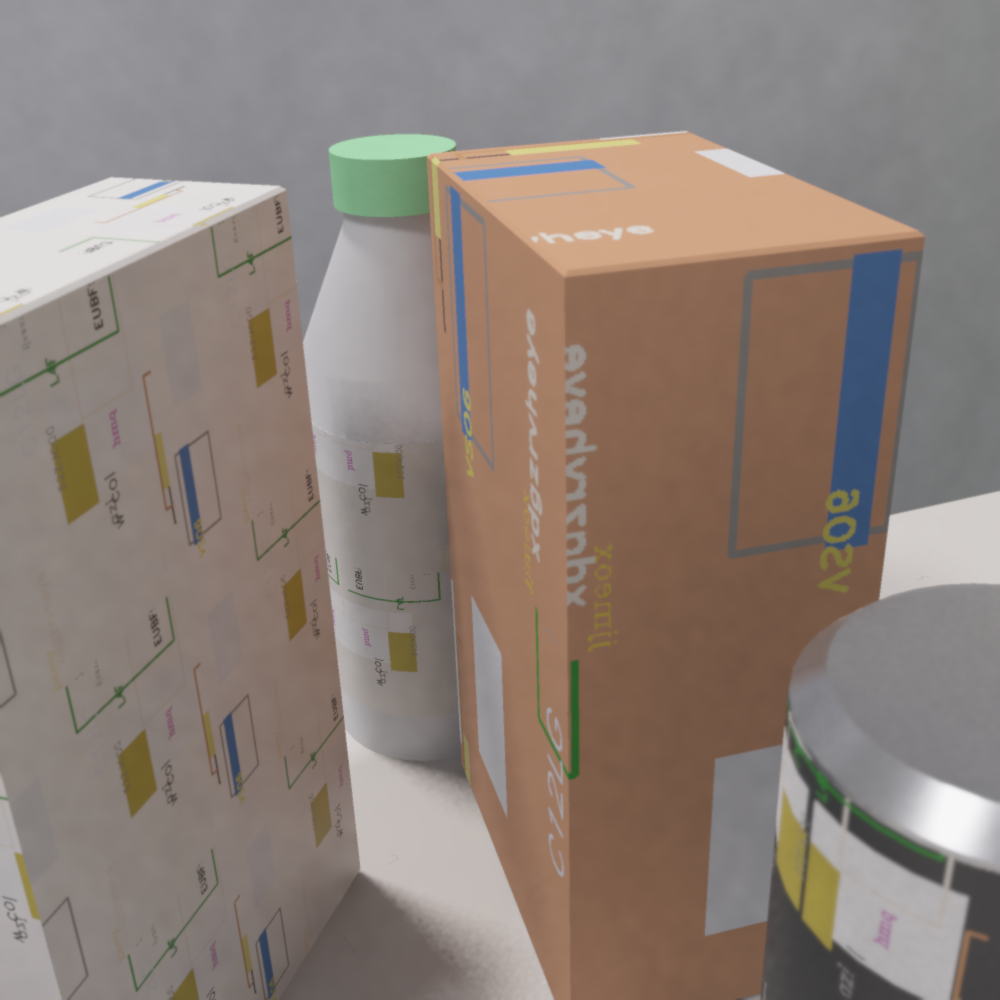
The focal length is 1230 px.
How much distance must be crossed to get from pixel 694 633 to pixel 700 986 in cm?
9.0

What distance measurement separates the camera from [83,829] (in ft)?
0.635

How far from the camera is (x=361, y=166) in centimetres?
28.0

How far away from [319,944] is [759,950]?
0.099m

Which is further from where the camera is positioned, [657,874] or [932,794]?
[657,874]

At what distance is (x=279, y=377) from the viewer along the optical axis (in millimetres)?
235

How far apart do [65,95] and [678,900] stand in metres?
0.533

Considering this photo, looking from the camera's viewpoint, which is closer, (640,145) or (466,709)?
(640,145)

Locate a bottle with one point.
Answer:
(385, 453)

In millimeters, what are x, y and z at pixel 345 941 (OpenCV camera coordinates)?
(-36, 102, 284)

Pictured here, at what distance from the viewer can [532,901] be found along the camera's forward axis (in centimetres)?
27.3

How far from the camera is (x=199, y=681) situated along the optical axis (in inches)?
8.70

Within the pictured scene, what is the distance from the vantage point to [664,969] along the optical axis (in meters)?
0.255

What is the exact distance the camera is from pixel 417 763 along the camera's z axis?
34.0 centimetres

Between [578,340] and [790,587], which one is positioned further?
[790,587]

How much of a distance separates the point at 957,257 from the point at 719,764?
71.6cm

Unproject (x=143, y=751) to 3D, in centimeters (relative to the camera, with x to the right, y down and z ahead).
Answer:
(-6.0, 4.2, 20.7)

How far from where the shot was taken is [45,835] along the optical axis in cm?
18.5
